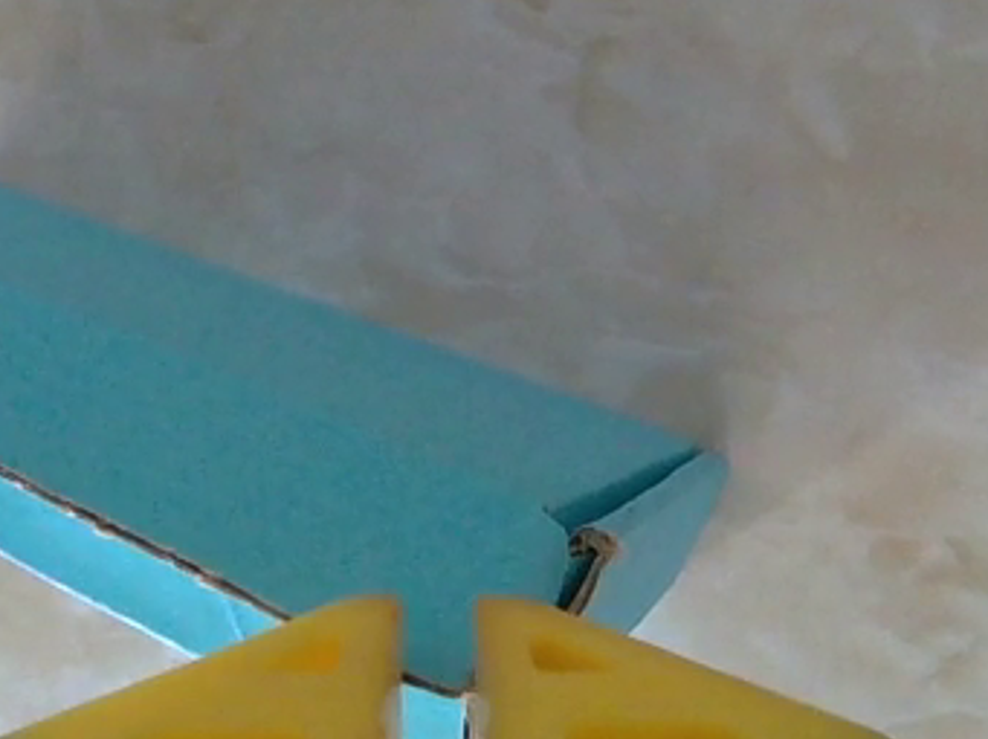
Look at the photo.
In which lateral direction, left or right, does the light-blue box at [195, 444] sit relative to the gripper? left
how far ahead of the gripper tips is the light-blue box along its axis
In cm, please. 3.4 cm
